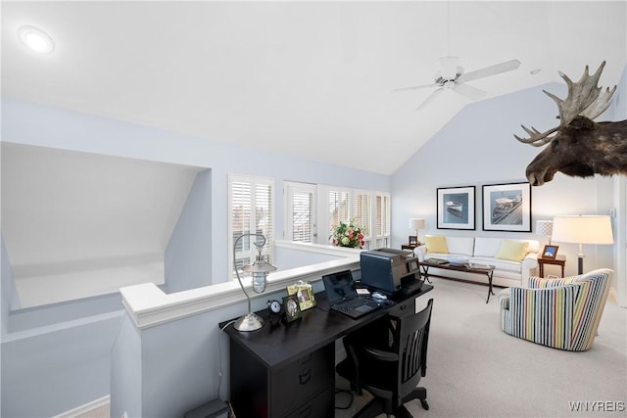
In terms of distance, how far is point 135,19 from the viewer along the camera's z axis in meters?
2.13

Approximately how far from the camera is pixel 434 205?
20.9 feet

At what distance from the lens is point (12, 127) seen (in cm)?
235

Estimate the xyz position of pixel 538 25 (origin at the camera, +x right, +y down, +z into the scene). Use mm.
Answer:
(2765, -2253, 3240)

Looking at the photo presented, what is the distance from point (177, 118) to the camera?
3.16 m

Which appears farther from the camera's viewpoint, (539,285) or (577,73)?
(577,73)

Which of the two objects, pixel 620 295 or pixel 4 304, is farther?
pixel 620 295

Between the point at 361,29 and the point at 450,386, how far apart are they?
3.55 meters

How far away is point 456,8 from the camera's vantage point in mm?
2877

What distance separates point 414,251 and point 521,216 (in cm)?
213

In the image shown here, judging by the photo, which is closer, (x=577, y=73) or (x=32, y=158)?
(x=32, y=158)

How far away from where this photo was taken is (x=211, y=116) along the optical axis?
332 centimetres

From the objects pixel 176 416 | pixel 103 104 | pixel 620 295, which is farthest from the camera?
pixel 620 295

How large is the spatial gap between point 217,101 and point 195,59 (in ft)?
1.94

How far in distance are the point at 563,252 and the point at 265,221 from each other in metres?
5.40

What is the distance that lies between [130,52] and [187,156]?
1.32m

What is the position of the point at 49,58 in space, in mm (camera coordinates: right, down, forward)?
(-2176, -1244, 2172)

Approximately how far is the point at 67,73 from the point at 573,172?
3.83 meters

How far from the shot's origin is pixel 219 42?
2537mm

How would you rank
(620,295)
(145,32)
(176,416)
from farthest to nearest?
(620,295) > (145,32) > (176,416)

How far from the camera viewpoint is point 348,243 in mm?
4266

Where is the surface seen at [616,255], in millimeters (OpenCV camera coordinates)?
(4630, 703, 4023)

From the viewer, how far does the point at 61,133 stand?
258 cm
